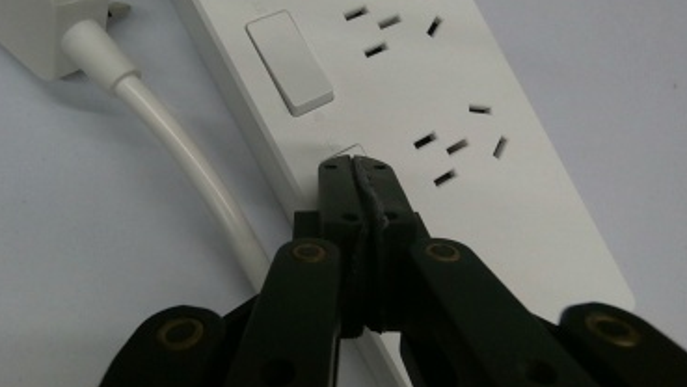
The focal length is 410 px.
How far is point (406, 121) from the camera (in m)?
0.121
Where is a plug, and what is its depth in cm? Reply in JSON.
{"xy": [28, 15], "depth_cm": 9.9}
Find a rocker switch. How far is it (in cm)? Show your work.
Location: (289, 64)
Edge pixels: (266, 17), (315, 107)
Apparent size = sqrt((315 - 266)^2 + (107 - 17)^2) = 102 px
Actual size ≈ 3.0 cm
Depth = focal length * actual size / apparent size = 410 * 3.0 / 102 = 12.1 cm
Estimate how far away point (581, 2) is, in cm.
18.1
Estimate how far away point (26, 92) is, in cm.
11.8
